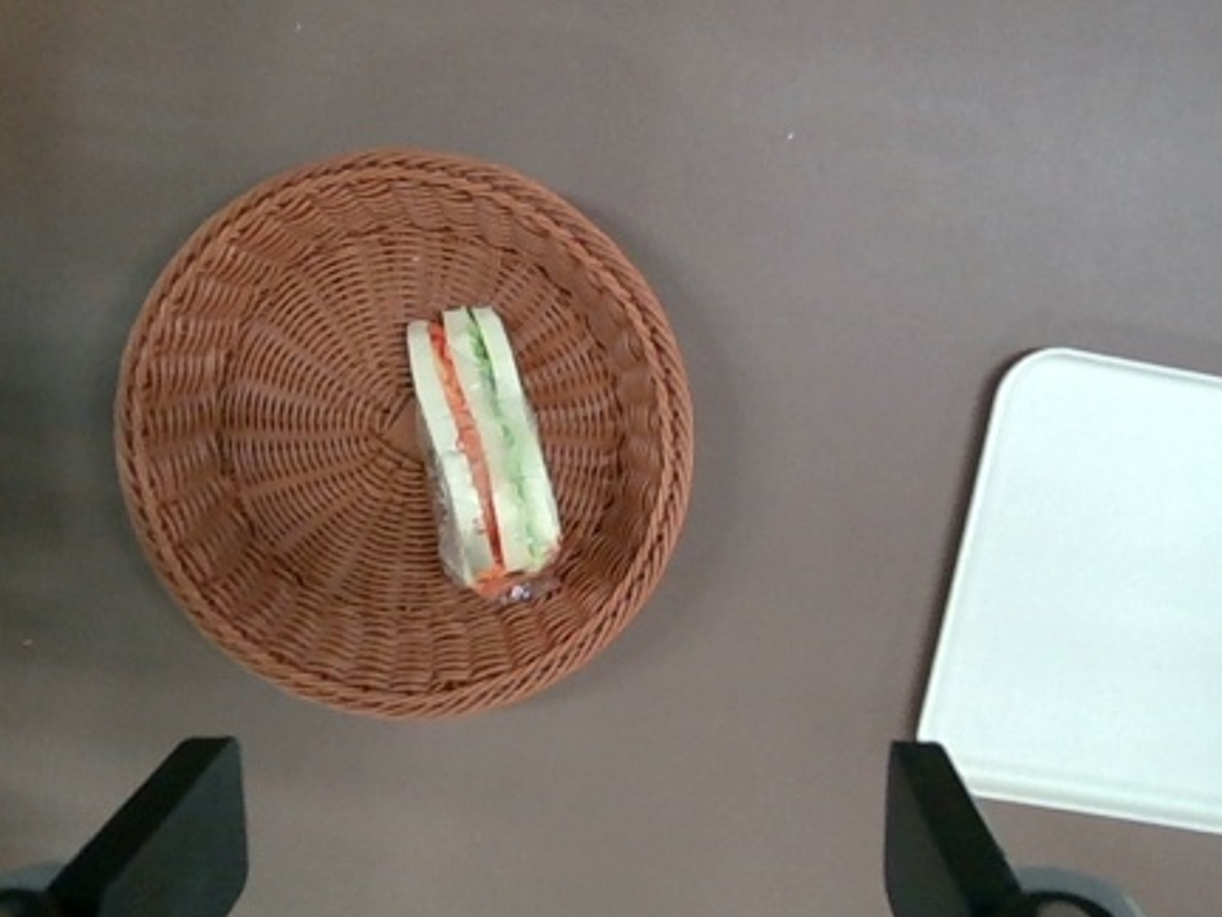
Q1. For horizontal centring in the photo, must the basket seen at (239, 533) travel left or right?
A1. right

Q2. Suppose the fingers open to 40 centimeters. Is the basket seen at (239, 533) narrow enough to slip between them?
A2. yes

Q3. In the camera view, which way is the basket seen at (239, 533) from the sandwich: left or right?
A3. left

